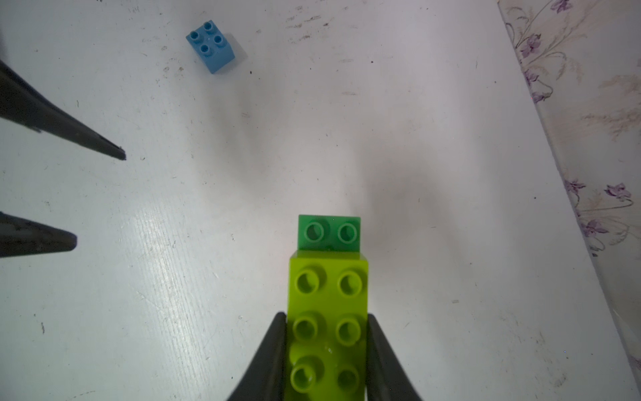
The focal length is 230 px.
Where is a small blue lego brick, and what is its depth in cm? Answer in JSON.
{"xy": [208, 40], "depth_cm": 22.2}
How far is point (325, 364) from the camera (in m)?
0.08
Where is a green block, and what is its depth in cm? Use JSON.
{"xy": [328, 276], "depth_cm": 8.7}
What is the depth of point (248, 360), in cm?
22.5
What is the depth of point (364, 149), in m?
0.25
